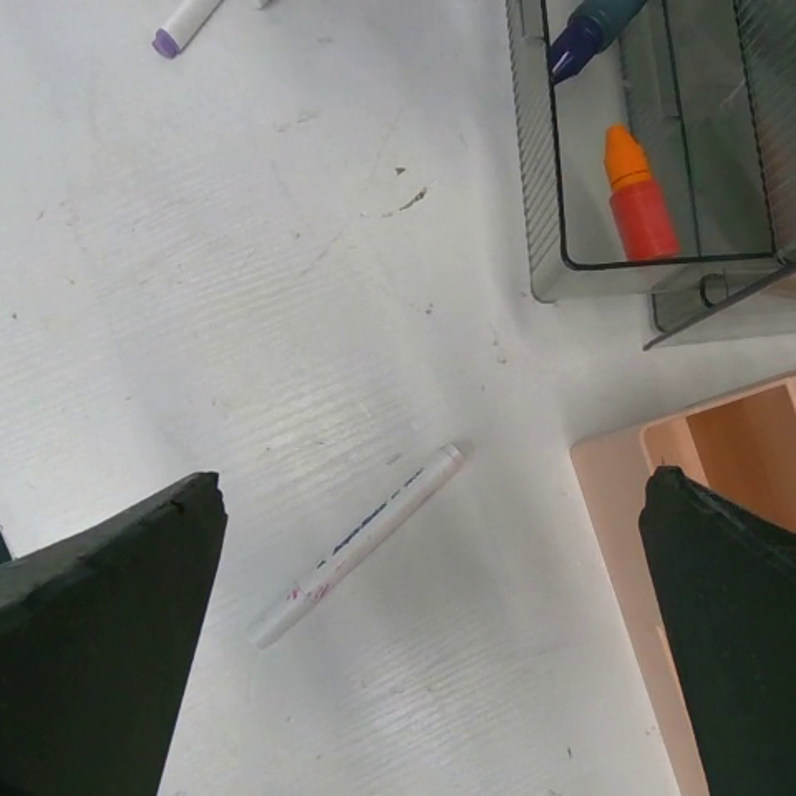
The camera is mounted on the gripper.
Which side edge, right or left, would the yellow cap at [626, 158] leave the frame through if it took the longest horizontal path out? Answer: left
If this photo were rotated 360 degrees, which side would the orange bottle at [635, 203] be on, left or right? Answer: right
